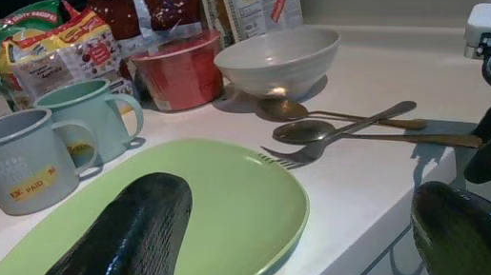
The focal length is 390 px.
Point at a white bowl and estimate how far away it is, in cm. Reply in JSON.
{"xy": [296, 61], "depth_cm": 41.4}
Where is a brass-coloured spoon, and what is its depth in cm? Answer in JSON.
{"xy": [282, 109], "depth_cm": 44.5}
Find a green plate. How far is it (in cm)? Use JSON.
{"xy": [251, 205], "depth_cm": 31.0}
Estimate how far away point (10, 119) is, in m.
0.385
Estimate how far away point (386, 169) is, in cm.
32.2
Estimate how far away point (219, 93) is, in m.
0.542
